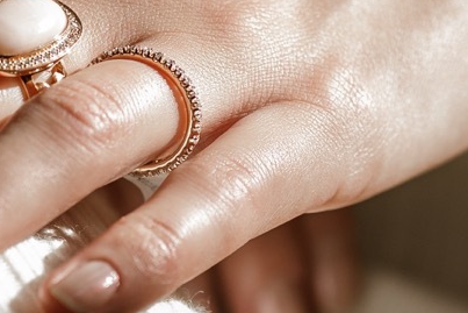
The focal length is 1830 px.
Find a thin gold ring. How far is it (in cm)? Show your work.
Pixel: (180, 94)
Edges: (149, 48), (182, 163)
Apparent size = √((182 − 149)² + (163 − 48)²) = 120 px
Actual size ≈ 1.8 cm
Depth = focal length × actual size ÷ apparent size = 1830 × 1.8 ÷ 120 = 27.4 cm
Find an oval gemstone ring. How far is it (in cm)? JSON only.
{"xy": [20, 38], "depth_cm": 27.6}
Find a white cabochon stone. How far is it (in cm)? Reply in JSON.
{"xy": [19, 25], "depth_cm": 27.7}
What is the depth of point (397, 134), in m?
0.305
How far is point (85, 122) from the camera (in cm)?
27.0
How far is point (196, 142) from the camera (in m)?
0.285
